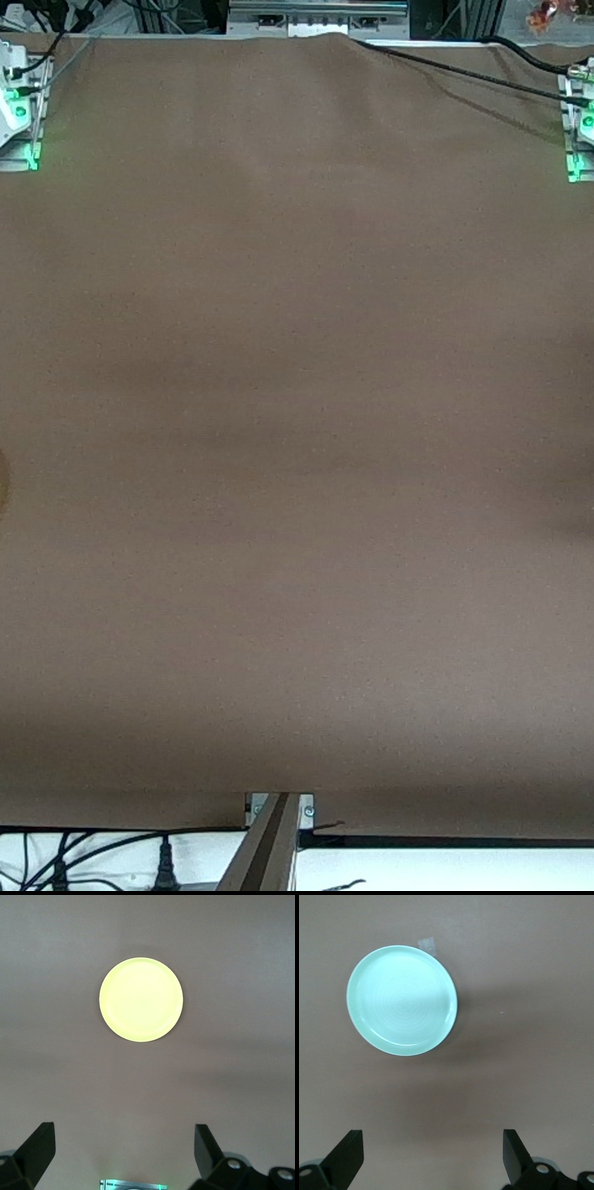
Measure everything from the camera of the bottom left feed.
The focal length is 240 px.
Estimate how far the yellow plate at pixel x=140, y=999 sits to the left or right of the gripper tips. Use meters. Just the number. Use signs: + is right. +0.009
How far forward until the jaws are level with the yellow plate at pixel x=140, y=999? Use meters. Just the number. 0.394
